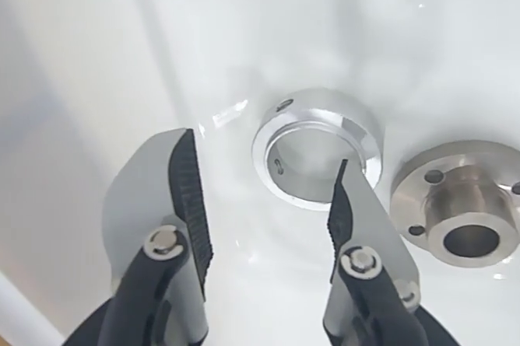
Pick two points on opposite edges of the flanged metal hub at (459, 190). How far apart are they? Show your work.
Actual span ≈ 4.6 cm
Opposite edges: (421, 152), (516, 247)
Apparent span = √((516 - 421)² + (247 - 152)²) = 134 px
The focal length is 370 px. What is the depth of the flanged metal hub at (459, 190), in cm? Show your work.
Depth = focal length · actual span / apparent span = 370 · 4.6 / 134 = 12.7 cm
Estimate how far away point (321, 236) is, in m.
0.186
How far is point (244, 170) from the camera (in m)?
0.172
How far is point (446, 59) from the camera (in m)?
0.118
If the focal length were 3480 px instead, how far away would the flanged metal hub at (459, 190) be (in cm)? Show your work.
Depth = focal length · actual span / apparent span = 3480 · 4.6 / 134 = 119.5 cm
